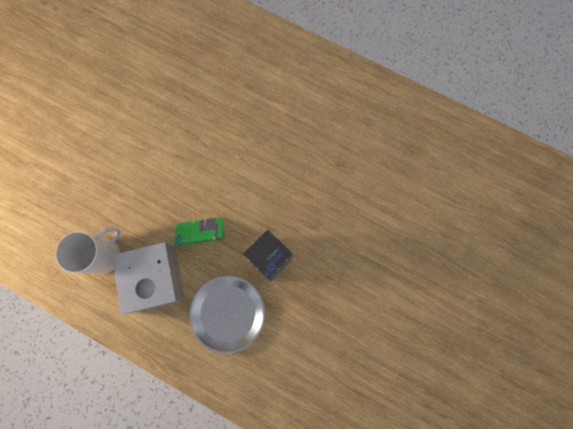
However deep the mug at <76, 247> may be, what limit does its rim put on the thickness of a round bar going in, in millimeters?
approx. 77 millimetres
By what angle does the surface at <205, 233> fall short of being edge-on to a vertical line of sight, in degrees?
approx. 50 deg
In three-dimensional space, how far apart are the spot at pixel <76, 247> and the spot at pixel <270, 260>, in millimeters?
approx. 432 millimetres
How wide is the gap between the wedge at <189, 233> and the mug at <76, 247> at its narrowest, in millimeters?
approx. 113 millimetres
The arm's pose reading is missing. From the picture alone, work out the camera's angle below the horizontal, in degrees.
approx. 79 deg
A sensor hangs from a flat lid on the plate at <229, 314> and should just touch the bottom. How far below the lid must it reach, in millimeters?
approx. 11 millimetres
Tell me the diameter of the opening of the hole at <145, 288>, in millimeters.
approx. 40 millimetres
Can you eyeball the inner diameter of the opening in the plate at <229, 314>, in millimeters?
approx. 152 millimetres
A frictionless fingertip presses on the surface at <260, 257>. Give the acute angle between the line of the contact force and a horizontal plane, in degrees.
approx. 90 deg
